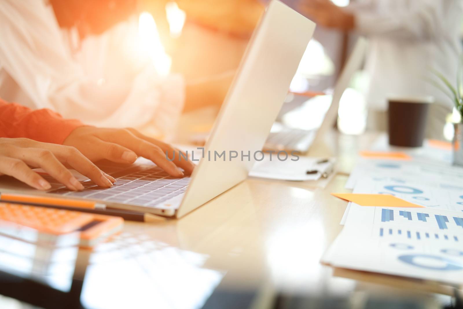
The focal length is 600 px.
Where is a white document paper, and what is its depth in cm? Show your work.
Pixel: (292, 168)
Edges: (251, 170), (333, 166)
Span in pixels = √((333 - 251)² + (170 - 166)²) = 82 px
Actual span ≈ 11.7 cm
Distance from the camera = focal length × actual span / span in pixels = 600 × 11.7 / 82 = 85.6 cm
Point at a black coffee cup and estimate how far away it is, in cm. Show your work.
Pixel: (408, 120)
Edges: (401, 146), (414, 97)
Span in pixels = √((414 - 401)² + (146 - 97)²) = 51 px
Actual span ≈ 9.3 cm
Distance from the camera = focal length × actual span / span in pixels = 600 × 9.3 / 51 = 109.4 cm
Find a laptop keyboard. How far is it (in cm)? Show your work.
Pixel: (133, 187)
Edges: (50, 192), (187, 185)
Span in pixels = √((187 - 50)² + (192 - 185)²) = 137 px
Actual span ≈ 15.4 cm
Distance from the camera = focal length × actual span / span in pixels = 600 × 15.4 / 137 = 67.4 cm
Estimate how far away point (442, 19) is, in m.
1.444
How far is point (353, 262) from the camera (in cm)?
54.7
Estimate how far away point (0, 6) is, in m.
0.963
